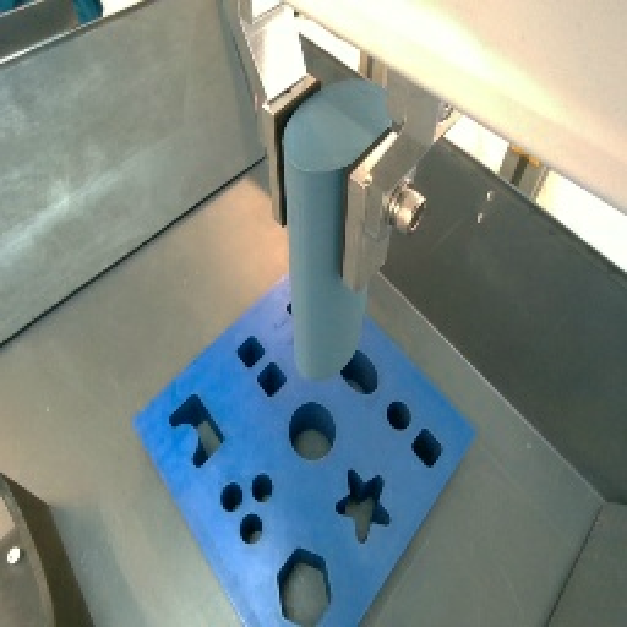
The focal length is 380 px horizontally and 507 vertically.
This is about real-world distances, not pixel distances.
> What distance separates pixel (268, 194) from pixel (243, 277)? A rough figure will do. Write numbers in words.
twelve centimetres
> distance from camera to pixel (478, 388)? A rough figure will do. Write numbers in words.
forty-three centimetres
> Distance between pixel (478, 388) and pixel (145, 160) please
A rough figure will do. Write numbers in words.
forty-seven centimetres
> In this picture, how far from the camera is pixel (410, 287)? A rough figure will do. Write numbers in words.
forty-seven centimetres
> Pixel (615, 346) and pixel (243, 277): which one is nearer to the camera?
pixel (615, 346)
